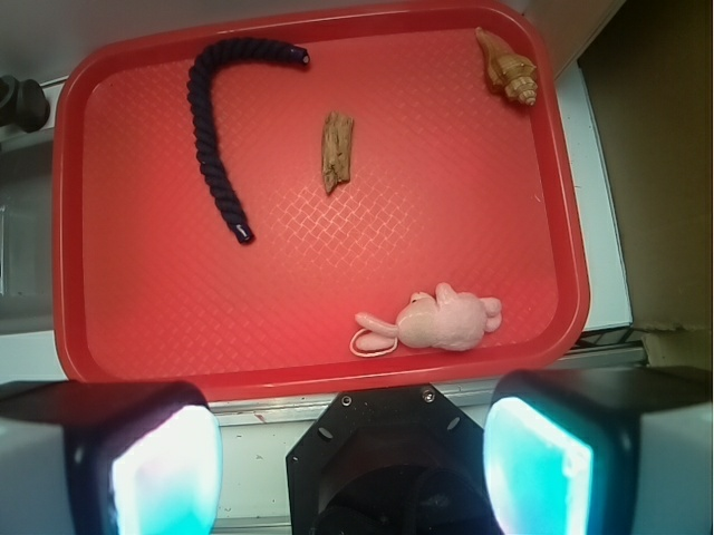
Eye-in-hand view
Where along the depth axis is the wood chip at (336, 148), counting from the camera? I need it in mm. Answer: 287 mm.
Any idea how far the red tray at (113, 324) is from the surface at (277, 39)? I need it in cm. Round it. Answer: 27 cm.
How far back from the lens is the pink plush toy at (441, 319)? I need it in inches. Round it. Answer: 10 in.
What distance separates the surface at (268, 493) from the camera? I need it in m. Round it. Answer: 0.28 m.
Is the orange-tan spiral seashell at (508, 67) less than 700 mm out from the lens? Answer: Yes.
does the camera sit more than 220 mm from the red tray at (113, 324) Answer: Yes.
